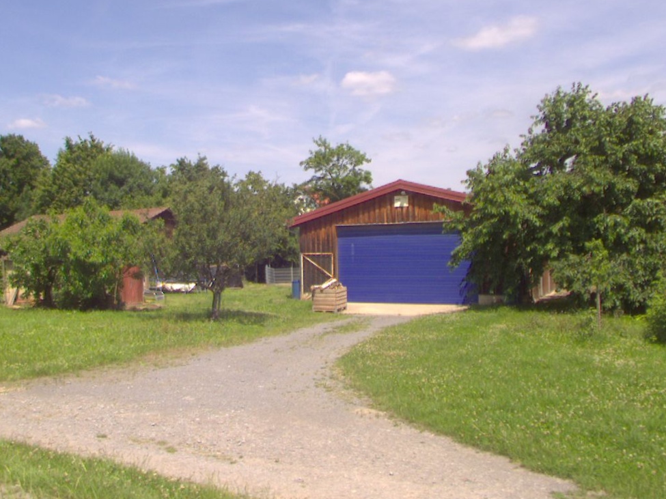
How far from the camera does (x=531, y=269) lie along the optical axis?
73.5 feet

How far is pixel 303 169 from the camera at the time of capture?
6101cm

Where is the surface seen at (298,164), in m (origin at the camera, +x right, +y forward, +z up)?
(-3.25, 61.97, 7.47)

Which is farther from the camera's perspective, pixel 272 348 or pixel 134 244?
pixel 134 244

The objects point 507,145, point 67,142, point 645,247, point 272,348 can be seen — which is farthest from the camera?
point 67,142

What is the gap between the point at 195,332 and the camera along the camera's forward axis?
16.9 meters

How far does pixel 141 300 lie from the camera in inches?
995

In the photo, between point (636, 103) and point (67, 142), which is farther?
point (67, 142)

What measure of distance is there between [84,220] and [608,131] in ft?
53.2

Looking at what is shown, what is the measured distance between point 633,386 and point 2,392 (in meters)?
8.97

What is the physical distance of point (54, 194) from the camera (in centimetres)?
5315

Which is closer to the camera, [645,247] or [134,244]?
[134,244]

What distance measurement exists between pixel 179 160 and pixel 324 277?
37.6m

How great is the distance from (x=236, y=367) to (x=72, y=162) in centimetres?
4633

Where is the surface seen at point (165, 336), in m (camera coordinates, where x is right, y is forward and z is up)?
(-4.04, 15.74, -2.02)

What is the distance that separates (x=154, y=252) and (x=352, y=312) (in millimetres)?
9687

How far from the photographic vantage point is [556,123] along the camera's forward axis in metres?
22.6

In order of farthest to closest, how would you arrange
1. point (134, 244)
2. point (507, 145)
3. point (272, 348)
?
point (507, 145) → point (134, 244) → point (272, 348)

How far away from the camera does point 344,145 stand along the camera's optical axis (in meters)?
63.5

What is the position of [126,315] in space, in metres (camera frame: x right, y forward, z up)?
(-6.26, 19.67, -1.94)

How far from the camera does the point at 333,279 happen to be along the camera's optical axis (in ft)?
97.4

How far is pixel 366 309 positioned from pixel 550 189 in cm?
907

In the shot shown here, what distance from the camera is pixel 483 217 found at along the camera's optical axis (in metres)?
23.3
